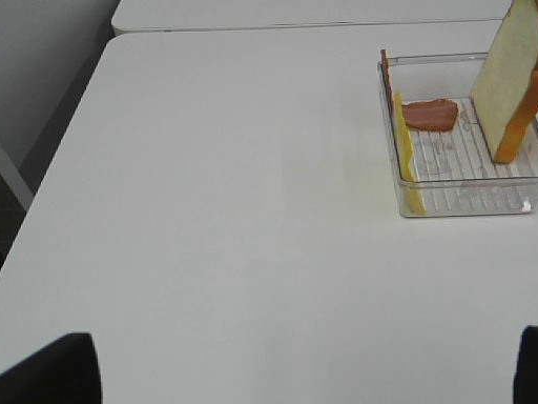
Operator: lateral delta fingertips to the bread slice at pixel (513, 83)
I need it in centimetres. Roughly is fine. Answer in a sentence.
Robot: In the left-right direction, the bread slice at pixel (513, 83) is displaced from the claw by 19 cm to the right.
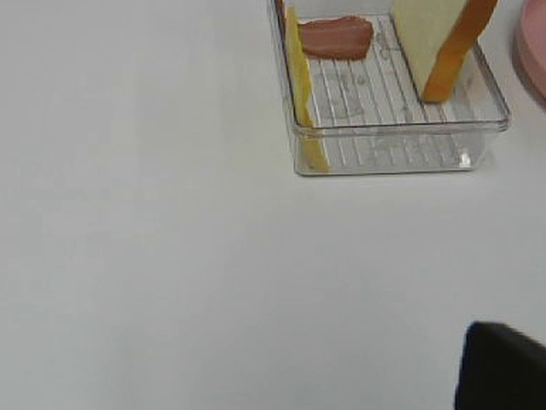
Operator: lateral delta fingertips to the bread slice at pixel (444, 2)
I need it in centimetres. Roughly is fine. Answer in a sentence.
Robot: In the left-right direction, the bread slice at pixel (444, 2) is displaced from the claw by 19 cm to the right.
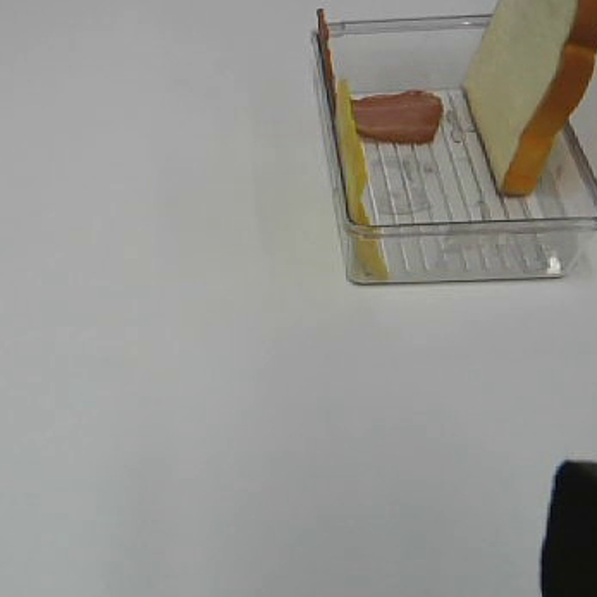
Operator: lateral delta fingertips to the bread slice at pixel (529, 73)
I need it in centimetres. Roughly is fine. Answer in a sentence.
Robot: In the left-right direction, the bread slice at pixel (529, 73) is displaced from the claw by 19 cm to the right.
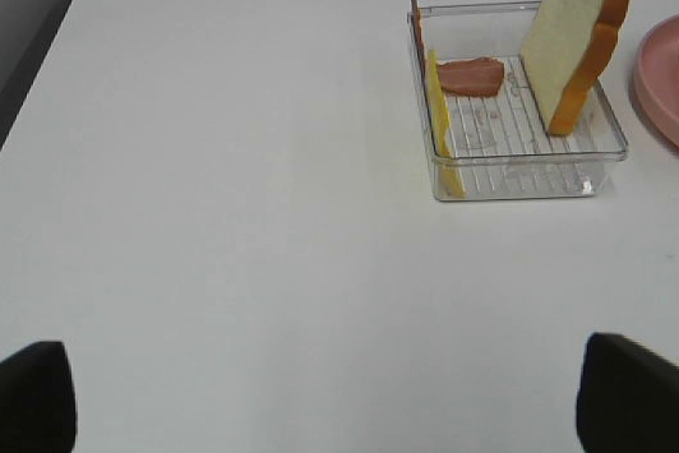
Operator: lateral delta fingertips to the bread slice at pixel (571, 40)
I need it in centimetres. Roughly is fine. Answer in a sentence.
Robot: In the left-right direction, the bread slice at pixel (571, 40) is displaced from the claw by 19 cm to the right.
